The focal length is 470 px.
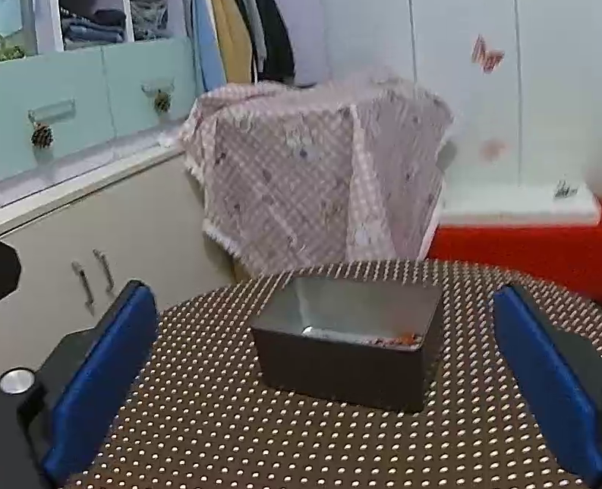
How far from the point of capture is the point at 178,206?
119.1cm

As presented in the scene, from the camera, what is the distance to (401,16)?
1.552m

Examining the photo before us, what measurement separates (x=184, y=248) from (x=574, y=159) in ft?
4.554

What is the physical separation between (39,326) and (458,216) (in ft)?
4.136

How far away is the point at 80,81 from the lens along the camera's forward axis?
0.964 m

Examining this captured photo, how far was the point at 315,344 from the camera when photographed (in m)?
0.356

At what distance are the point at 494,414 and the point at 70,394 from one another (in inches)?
13.01

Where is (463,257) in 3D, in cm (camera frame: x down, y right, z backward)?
(5.4, 52.6, -147.5)

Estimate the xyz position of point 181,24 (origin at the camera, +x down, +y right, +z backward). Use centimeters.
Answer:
(-65.3, -37.1, -128.4)

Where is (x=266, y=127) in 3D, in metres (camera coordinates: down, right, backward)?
(-0.291, -0.087, -1.158)

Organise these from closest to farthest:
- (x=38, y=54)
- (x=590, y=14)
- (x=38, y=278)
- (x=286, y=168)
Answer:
(x=38, y=278) → (x=38, y=54) → (x=286, y=168) → (x=590, y=14)

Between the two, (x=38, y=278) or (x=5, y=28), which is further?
(x=5, y=28)

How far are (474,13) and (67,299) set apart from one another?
60.95 inches

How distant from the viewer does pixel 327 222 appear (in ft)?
3.831

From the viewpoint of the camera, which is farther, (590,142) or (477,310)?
(590,142)

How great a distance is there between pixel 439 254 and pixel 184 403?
1245mm

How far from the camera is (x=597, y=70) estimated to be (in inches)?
53.06

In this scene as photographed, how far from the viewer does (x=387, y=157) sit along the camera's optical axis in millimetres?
1203

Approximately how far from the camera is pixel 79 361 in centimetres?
8.9

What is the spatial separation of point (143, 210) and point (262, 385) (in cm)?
77.6

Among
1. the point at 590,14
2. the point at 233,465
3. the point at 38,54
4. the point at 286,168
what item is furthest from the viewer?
the point at 590,14

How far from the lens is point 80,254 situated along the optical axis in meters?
0.915

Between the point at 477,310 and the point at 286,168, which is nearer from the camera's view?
the point at 477,310
